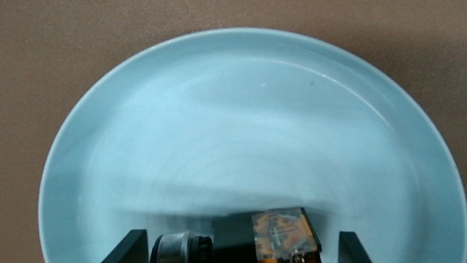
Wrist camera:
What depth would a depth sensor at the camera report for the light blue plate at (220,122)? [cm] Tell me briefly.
Maybe 14 centimetres.
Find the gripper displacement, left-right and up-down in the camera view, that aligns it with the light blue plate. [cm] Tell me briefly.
1 centimetre left and 7 centimetres up, roughly.
